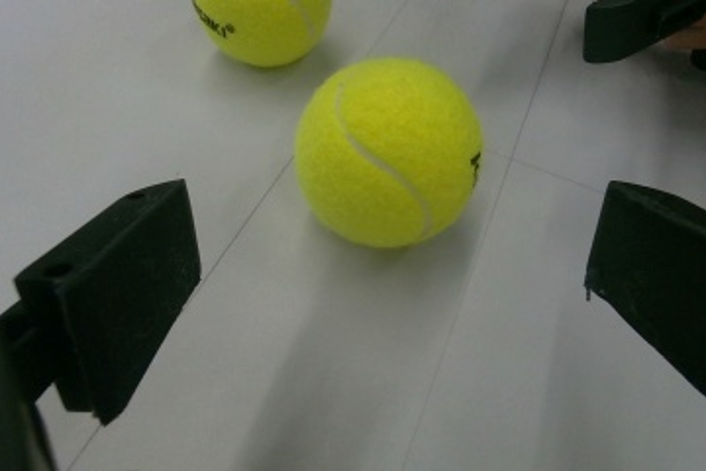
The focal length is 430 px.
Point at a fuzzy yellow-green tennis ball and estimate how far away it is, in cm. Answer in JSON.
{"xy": [263, 32], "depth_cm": 18.9}
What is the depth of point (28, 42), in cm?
22.5
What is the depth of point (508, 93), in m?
0.23
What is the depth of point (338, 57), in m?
0.24
